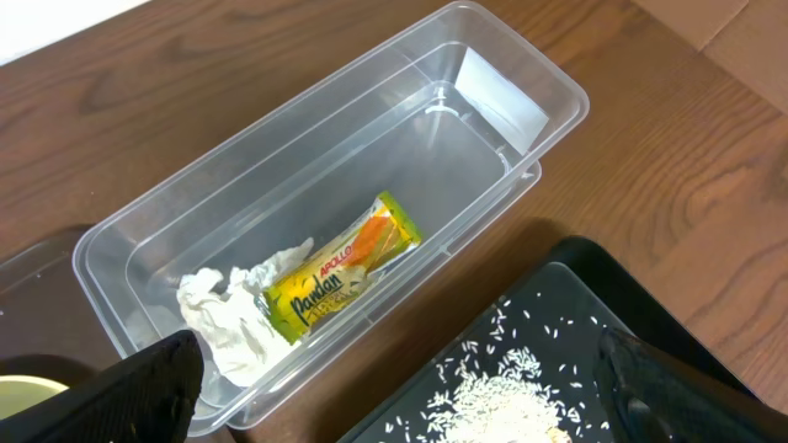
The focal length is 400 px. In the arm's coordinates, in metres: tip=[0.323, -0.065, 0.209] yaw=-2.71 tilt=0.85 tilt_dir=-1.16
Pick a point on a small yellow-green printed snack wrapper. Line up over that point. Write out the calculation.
Small yellow-green printed snack wrapper: pixel (329, 281)
Going straight down, the gripper lands at: (382, 389)
Gap right in the picture ≈ -0.041 m
Gap up in the picture ≈ 0.075 m
Picture right, in the arm's axes = (cos(yaw), sin(yaw)) = (cos(-2.71), sin(-2.71)) = (-0.908, -0.418)
Picture up, in the arm's axes = (-sin(yaw), cos(yaw)) = (0.418, -0.908)
Move = gap right × picture right + gap up × picture up = -0.041 × (-0.908, -0.418) + 0.075 × (0.418, -0.908) = (0.069, -0.051) m
New position = tip + move = (0.323, -0.065) + (0.069, -0.051) = (0.392, -0.116) m
Length of the move = √(0.069² + (-0.051)²) = 0.086 m
Lined up before the move (within 0.02 m)? 0.086 ≥ 0.02, so no
